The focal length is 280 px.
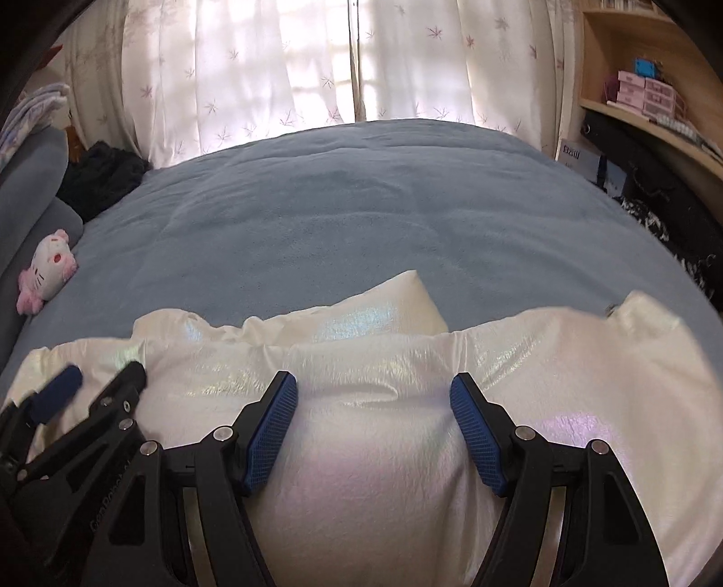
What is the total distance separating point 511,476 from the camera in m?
0.060

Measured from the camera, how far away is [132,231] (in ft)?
1.196

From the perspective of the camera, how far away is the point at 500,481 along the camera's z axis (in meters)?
0.061

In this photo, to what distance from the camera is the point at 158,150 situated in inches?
35.53

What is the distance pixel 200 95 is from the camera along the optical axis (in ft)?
2.650

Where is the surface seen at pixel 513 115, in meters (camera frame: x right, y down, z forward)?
(0.739, -0.917, 0.992)

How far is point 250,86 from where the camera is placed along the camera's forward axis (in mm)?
855

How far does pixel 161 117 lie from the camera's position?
2.647 ft

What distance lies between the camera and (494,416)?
8.5cm

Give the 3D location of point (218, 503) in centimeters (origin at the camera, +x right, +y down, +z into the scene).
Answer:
(-3.5, 4.8, 4.7)

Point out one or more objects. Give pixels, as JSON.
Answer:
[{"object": "puffer jacket", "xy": [384, 361]}, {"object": "bed", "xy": [362, 217]}]
